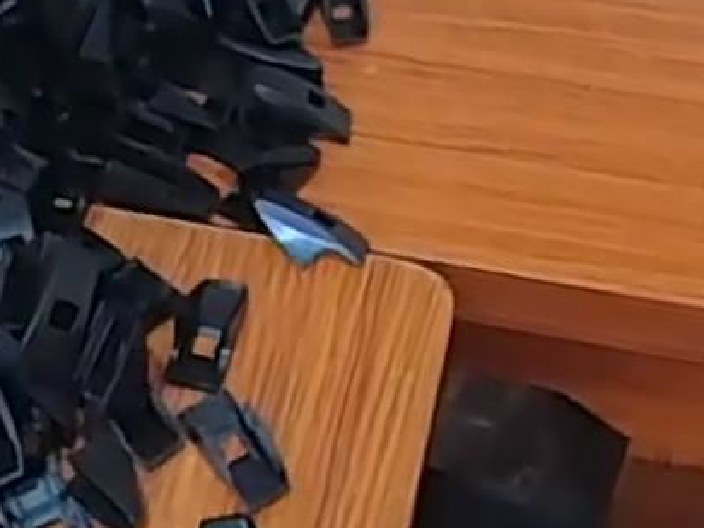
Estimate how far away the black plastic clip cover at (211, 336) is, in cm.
41.3
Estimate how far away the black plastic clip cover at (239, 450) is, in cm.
38.4
